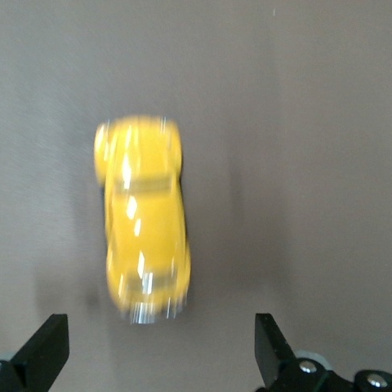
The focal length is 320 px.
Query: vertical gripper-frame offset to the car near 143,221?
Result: 52 millimeters up
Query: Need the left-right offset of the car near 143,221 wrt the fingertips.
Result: 9 millimeters to the left
